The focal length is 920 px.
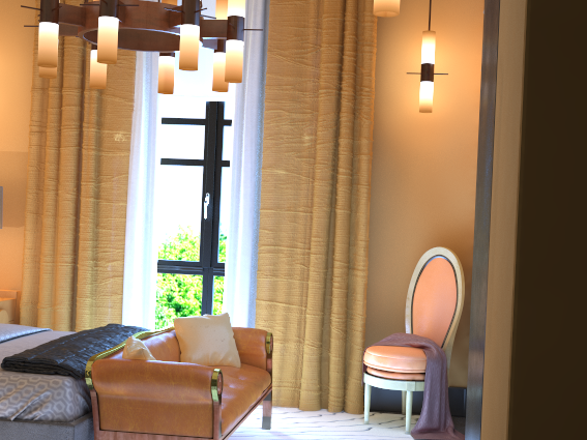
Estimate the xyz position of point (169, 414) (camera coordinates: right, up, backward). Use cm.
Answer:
(-56, -88, -414)

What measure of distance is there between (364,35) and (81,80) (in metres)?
2.00

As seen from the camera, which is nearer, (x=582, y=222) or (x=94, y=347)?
(x=582, y=222)

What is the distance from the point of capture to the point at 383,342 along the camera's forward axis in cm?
589

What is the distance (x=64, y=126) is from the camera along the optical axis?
6387 mm

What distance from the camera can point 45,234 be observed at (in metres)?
6.41

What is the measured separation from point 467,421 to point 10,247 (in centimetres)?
487

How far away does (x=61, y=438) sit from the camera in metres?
4.03

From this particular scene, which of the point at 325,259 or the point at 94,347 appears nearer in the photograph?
the point at 94,347

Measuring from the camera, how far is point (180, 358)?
5.31m

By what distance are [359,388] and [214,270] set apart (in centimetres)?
141

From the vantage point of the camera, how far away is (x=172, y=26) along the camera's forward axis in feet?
14.2

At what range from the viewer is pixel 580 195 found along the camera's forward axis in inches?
58.3

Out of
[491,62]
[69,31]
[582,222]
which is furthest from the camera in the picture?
[69,31]

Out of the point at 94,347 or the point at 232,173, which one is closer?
the point at 94,347

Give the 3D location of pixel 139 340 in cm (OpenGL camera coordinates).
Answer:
(-75, -58, -446)

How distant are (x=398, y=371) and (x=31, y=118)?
10.1 feet

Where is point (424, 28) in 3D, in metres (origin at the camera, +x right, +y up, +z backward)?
(0.90, 1.31, -6.28)

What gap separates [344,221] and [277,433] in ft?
4.89

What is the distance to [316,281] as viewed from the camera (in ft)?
20.1

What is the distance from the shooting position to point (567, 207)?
1.48m

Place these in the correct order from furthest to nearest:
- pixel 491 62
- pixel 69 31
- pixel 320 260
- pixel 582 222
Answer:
pixel 320 260 → pixel 69 31 → pixel 491 62 → pixel 582 222

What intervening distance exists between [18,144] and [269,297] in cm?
217
